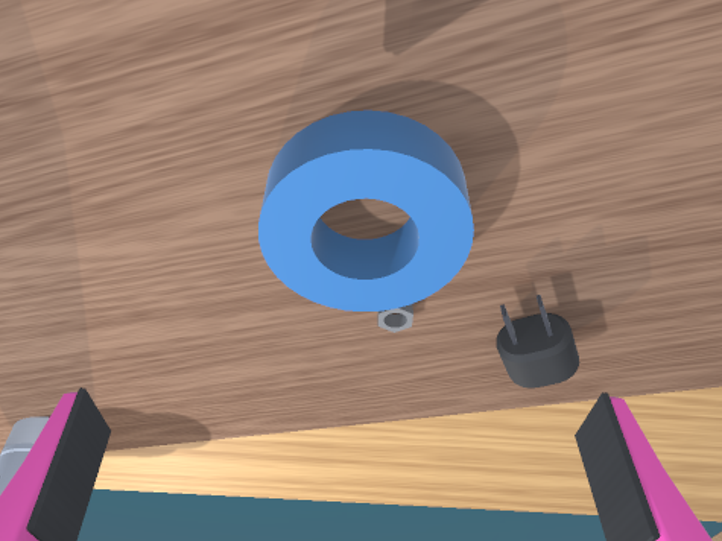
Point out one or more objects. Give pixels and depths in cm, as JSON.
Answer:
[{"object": "nut", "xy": [395, 319], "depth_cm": 21.6}, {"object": "charger", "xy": [537, 348], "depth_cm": 20.5}]

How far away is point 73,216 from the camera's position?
18.5cm

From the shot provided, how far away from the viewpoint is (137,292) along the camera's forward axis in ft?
0.692

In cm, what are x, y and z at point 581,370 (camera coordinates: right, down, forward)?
(9.5, 4.3, 24.3)

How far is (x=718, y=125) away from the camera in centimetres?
16.1

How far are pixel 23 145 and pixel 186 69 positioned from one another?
0.059 meters

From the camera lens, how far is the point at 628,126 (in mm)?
161

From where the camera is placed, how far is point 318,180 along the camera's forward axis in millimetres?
151

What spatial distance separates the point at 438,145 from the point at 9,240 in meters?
0.151

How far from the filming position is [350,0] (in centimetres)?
13.8

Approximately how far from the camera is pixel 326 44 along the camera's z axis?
145 mm

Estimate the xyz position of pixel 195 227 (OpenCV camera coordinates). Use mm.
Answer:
(-56, -14, 188)

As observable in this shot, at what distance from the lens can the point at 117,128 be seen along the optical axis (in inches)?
6.36
